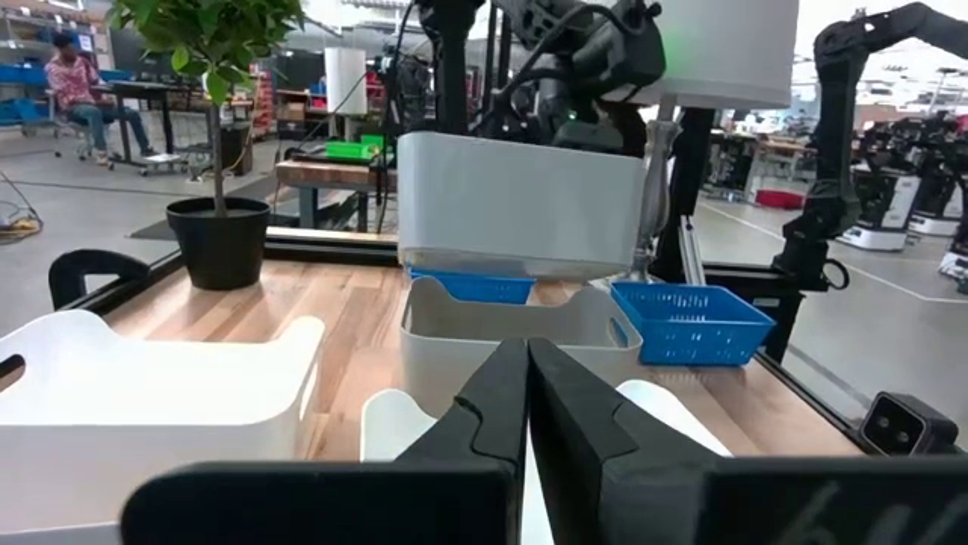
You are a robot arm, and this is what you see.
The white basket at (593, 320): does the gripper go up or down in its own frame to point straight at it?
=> down
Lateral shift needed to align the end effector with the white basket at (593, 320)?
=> right by 0.103 meters
